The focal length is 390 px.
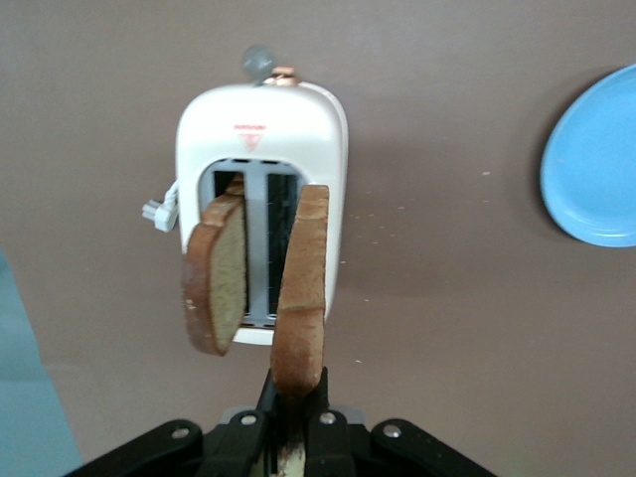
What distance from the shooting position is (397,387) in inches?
22.38

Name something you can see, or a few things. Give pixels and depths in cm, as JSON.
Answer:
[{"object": "toaster", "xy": [260, 128], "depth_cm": 27.6}]

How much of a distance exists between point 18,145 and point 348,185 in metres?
0.40

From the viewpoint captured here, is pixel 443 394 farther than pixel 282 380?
Yes

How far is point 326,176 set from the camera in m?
0.29

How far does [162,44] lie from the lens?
1.338ft

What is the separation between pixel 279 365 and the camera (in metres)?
0.12

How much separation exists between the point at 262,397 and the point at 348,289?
14.99 inches

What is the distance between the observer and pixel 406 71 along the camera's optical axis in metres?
0.41

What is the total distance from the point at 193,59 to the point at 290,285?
37.4cm

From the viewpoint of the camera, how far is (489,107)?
41.6 centimetres

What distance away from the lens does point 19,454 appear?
0.67 metres

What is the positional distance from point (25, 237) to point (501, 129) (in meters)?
0.61

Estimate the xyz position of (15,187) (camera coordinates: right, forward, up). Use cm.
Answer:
(-38.3, 47.8, 6.9)

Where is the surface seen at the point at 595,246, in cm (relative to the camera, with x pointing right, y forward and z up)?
(33.7, 46.9, -0.5)

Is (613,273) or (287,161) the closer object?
(287,161)

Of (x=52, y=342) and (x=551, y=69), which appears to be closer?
(x=551, y=69)

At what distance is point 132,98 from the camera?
1.412 ft
